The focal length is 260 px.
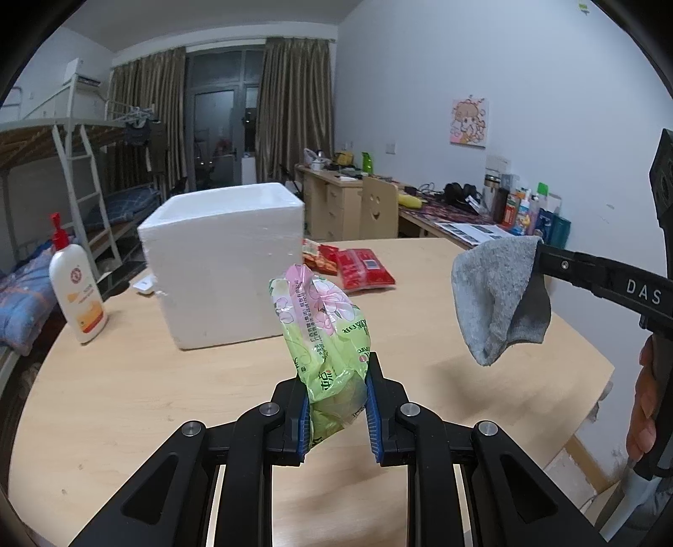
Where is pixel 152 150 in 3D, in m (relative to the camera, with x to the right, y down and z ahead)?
(-2.257, -1.730, 2.185)

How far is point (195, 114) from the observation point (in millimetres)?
2568

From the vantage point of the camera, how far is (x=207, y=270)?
241mm

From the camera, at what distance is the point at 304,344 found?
0.102 meters

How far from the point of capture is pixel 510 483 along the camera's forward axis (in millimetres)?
47

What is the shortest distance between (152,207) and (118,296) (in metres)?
3.113

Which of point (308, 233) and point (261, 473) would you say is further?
point (308, 233)

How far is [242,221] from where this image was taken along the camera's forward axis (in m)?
0.230

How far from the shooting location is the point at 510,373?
10.54 inches

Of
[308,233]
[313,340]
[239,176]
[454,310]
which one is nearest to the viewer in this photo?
[313,340]

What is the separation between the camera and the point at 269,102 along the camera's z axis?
8.934 ft

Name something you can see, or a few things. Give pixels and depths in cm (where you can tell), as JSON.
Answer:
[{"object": "white pump bottle", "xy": [75, 286]}, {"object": "open white foam box", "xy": [223, 260], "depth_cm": 24.2}, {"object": "round wooden table", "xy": [126, 379], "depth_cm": 22.2}]

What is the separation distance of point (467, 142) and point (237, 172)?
3127mm

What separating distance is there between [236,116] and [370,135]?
6.714ft

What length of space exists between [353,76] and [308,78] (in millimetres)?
836

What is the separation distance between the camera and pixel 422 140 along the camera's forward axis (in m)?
1.540

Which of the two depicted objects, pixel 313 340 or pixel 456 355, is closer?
pixel 313 340

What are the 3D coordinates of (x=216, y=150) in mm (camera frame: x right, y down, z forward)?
(-1713, -2016, 2967)
